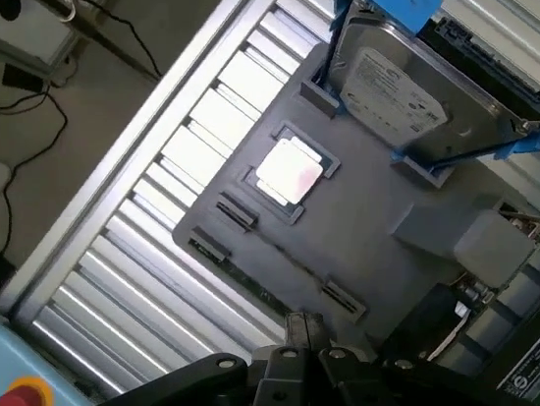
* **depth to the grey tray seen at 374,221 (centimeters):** 31.4
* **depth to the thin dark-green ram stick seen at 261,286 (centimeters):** 32.1
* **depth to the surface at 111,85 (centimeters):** 123.8
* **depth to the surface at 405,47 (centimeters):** 17.0
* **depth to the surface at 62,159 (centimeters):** 125.8
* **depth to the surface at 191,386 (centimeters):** 8.9
